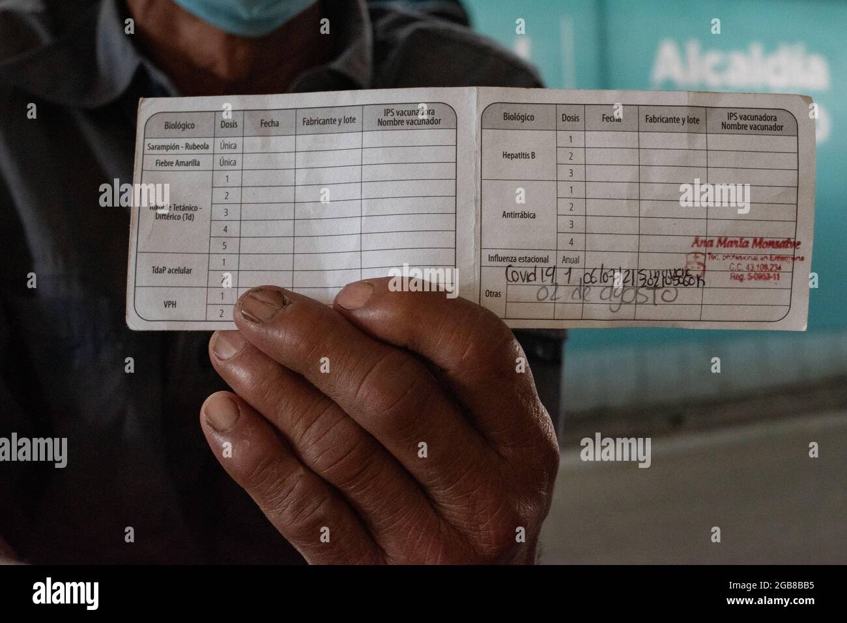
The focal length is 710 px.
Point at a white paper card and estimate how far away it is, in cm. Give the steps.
Pixel: (482, 204)
Edge pixels: (136, 199), (812, 209)
Span in the image = sqrt((812 - 136)^2 + (209 - 199)^2) = 676 px
Actual span: about 17.5 cm
Distance from the camera = focal length * actual span / span in the image = 710 * 17.5 / 676 = 18.4 cm
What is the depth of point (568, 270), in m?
0.18
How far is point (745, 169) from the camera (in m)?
0.19
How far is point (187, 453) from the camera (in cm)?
23.2
